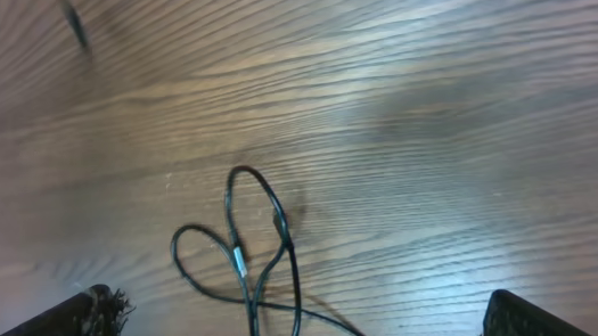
Distance of the surface at (513, 264) from camera < 20 centimeters? Answer yes or no. no
Estimate how far from the lens the surface at (404, 165) is. Give it in centimetres. 28.5
please estimate depth for the surface at (351, 289)
Give it in centimetres. 33.2
What's the depth of the surface at (108, 107) in this frame, in centimetres? 36.1
How far away does the surface at (51, 288) sit from the point where this was shot, in centimetres? 46.9
Estimate the real-world distance between the surface at (404, 165) and the surface at (351, 289). Give it in centimetres. 12.6
Give an estimate of the distance between the surface at (128, 313) and the surface at (51, 288). Give it in centimetres. 11.7
Can you tell if the surface at (250, 264) is more than 47 centimeters away from the camera? Answer yes or no. no
